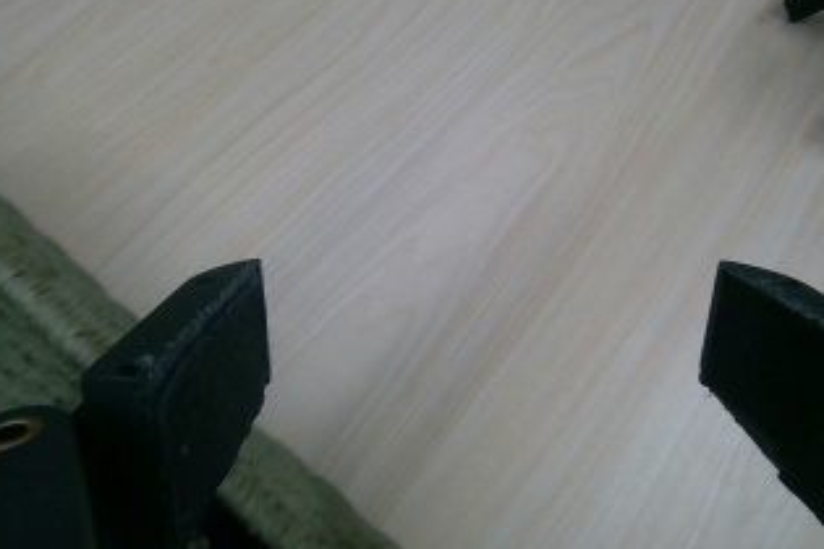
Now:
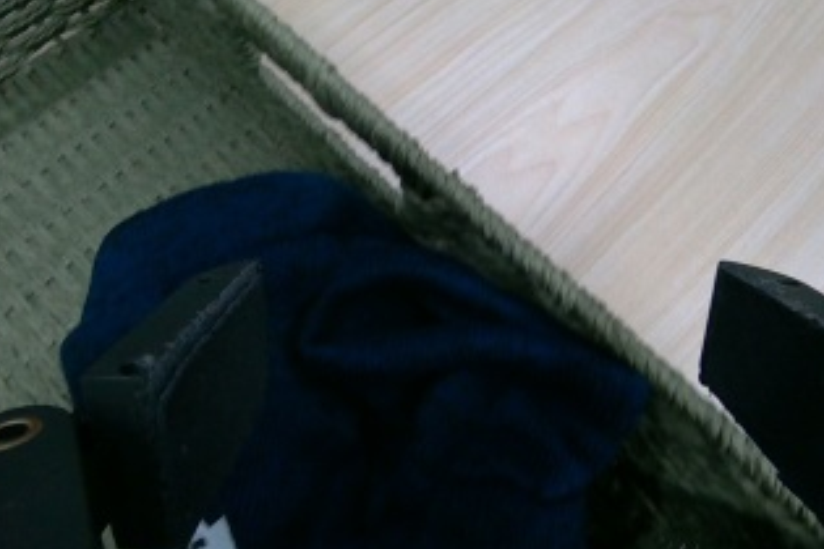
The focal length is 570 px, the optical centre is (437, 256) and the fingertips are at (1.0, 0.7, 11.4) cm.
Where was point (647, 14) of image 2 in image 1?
[500, 133]
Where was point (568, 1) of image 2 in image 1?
[420, 126]
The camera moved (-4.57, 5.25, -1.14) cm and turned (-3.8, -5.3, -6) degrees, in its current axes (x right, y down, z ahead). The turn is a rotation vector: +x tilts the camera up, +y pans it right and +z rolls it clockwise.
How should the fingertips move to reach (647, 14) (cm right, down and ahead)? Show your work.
Same point in image 1: (500, 133)
Lens distortion: small
With the camera's turn undone = (500, 133) rotated by (3.8, 5.3, 6) degrees = (571, 101)
Disparity in y = 101 - 14 = 87 px
Pixels from centre = 101 - 256 = -155 px
Depth = (focal length * move down - pixels from centre * move ahead) / disparity = (570 * 5.25 - (-155) * (-1.14)) / 87 = (2992.5 - 176.7) / 87 = 2815.8 / 87 = 32.4 cm
Right of the camera: about 12.0 cm
Down from the camera: about -13.9 cm
From the fingertips = (right, down, depth) - fingertips = (12.0, -13.9, 32.4) - (1.0, 0.7, 11.4) = (11.0, -14.6, 21.0) cm
Would the fingertips close on that exact spot? no
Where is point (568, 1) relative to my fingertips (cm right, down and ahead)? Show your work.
Same point in image 1: (420, 126)
Lens distortion: small
With the camera's turn undone = (420, 126) rotated by (3.8, 5.3, 6) degrees = (489, 87)
Disparity in y = 87 - 1 = 86 px
Pixels from centre = 87 - 256 = -169 px
Depth = (focal length * move down - pixels from centre * move ahead) / disparity = (570 * 5.25 - (-169) * (-1.14)) / 86 = (2992.5 - 192.66) / 86 = 2799.84 / 86 = 32.6 cm
Right of the camera: about 7.6 cm
Down from the camera: about -14.7 cm
From the fingertips = (right, down, depth) - fingertips = (7.6, -14.7, 32.6) - (1.0, 0.7, 11.4) = (6.6, -15.4, 21.2) cm
Would the fingertips close on that exact spot? no
